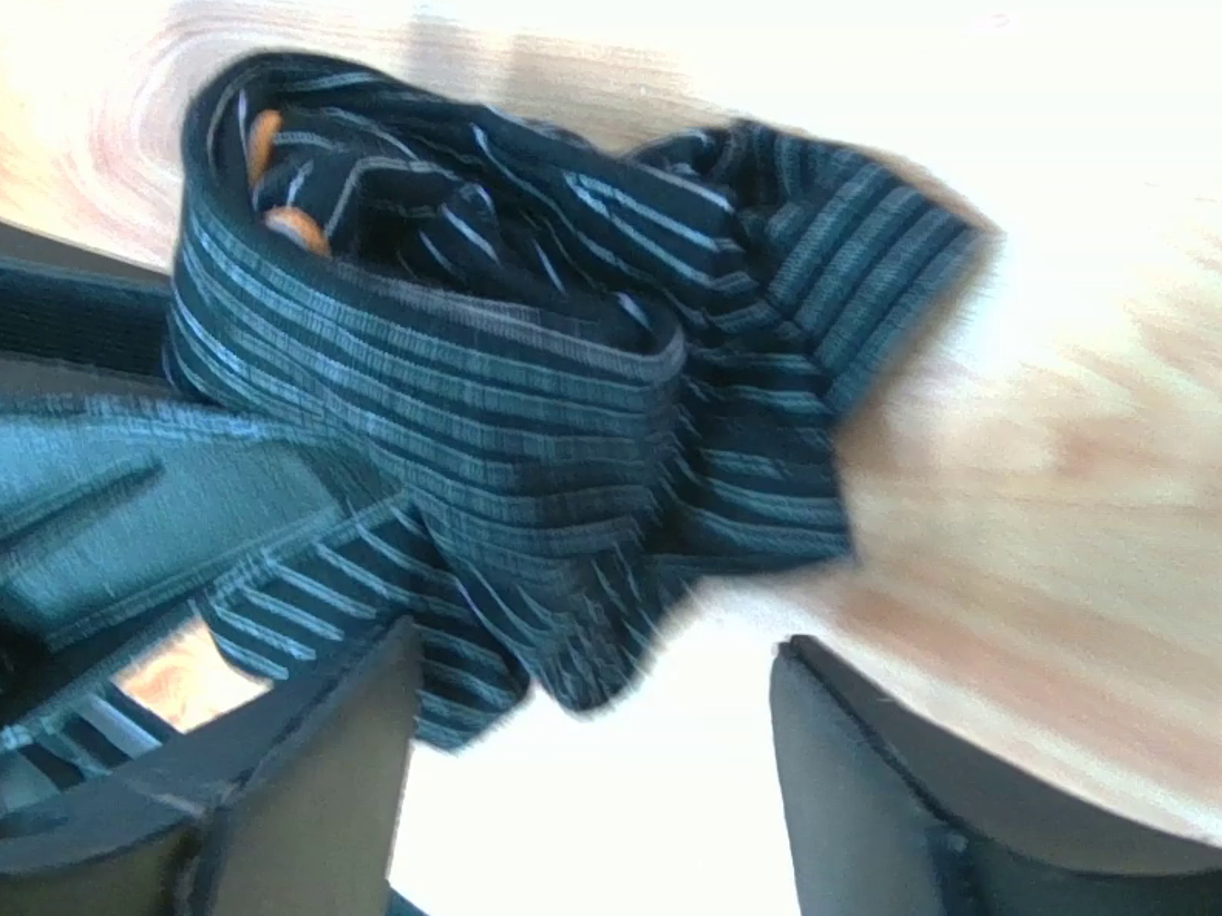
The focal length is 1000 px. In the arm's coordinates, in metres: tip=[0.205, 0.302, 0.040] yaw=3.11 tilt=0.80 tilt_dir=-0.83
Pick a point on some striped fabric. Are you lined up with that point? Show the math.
Striped fabric: at (586, 332)
Going straight down, the gripper lands at: (637, 627)
Error right in the picture ~ 0.007 m, ignoring height (the point only appears left of the landing spot because of the viewpoint)
Error up in the picture ~ 0.049 m
Picture right, in the arm's axes = (cos(yaw), sin(yaw)) = (cos(3.11), sin(3.11)) = (-1.000, 0.032)
Picture up, in the arm's axes = (-sin(yaw), cos(yaw)) = (-0.032, -1.000)
Move = error right * picture right + error up * picture up = 0.007 * (-1.000, 0.032) + 0.049 * (-0.032, -1.000) = (-0.009, -0.049) m
New position = tip + move = (0.205, 0.302) + (-0.009, -0.049) = (0.196, 0.253) m
Length of the move = sqrt((-0.009)**2 + (-0.049)**2) = 0.050 m
Lined up (within 0.02 m)? 0.050 >= 0.02, so no
